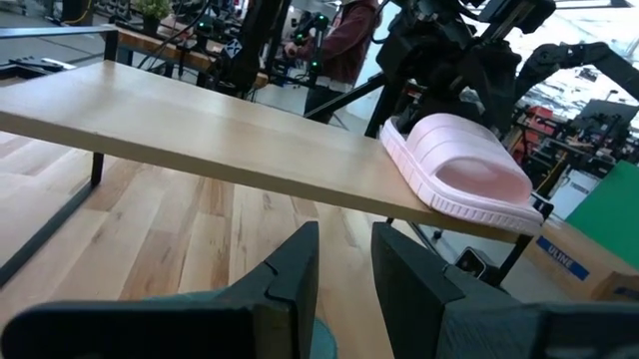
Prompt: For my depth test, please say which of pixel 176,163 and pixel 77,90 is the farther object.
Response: pixel 77,90

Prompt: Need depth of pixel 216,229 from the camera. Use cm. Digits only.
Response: 40

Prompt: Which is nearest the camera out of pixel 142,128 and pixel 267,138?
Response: pixel 142,128

